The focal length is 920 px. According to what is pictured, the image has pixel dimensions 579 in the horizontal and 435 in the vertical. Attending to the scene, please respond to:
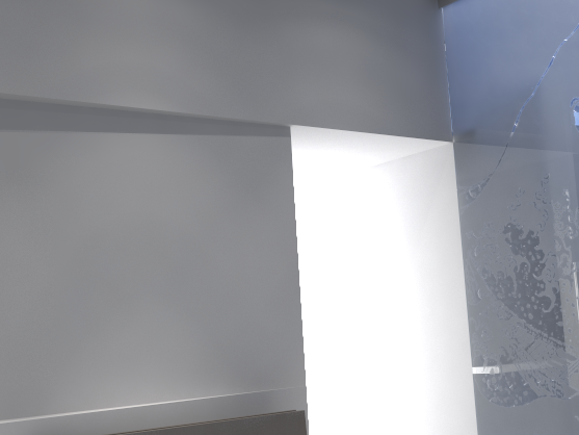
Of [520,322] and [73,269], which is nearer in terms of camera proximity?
[73,269]

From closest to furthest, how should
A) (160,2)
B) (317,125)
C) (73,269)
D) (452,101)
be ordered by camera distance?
(73,269) → (160,2) → (317,125) → (452,101)

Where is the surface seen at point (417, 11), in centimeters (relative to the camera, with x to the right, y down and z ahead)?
(63, -101, 449)

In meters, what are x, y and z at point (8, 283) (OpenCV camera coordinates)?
(-0.95, 0.23, 3.24)

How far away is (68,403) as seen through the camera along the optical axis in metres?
3.29

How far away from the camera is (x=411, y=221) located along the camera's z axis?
4755 millimetres

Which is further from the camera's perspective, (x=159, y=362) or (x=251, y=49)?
(x=251, y=49)

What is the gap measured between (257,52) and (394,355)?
1845 mm

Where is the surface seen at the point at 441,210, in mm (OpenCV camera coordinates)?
(759, -34, 4566)

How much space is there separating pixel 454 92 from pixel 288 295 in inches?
54.5

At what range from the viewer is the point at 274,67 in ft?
12.9

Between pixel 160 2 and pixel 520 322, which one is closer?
pixel 160 2

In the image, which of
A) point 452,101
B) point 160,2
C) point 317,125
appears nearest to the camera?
point 160,2

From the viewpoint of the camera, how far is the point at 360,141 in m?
4.36

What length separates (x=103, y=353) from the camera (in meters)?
3.38

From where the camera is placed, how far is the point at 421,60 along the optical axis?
14.6ft

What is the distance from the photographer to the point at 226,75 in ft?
12.4

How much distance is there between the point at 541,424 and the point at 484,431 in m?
0.35

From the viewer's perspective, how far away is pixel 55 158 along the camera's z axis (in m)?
3.39

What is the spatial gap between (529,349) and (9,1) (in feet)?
8.34

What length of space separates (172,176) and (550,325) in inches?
68.2

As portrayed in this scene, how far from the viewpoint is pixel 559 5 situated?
3.93 meters

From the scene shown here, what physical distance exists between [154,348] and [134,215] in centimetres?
50
